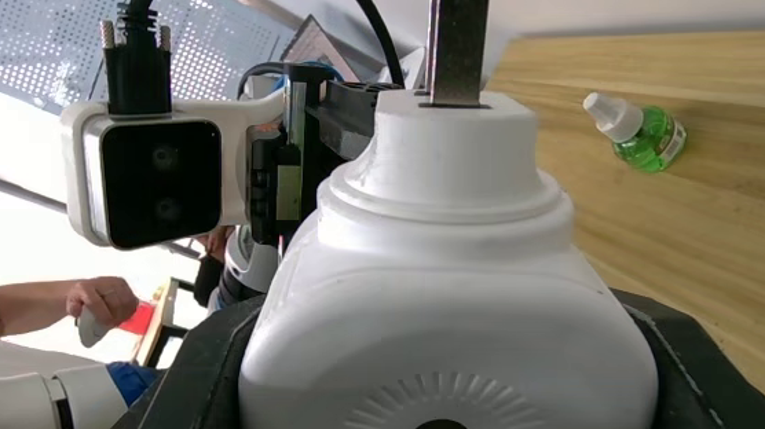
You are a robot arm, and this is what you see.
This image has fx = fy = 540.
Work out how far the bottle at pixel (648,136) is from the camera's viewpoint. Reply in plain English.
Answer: The camera sees the bottle at pixel (648,136) at a depth of 42.9 centimeters.
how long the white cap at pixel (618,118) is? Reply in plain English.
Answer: A ruler laid along the white cap at pixel (618,118) would read about 4.9 centimeters.
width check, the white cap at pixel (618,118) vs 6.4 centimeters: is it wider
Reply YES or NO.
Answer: NO.
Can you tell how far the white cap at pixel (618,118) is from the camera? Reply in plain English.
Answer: The range from the camera to the white cap at pixel (618,118) is 41.9 centimeters.
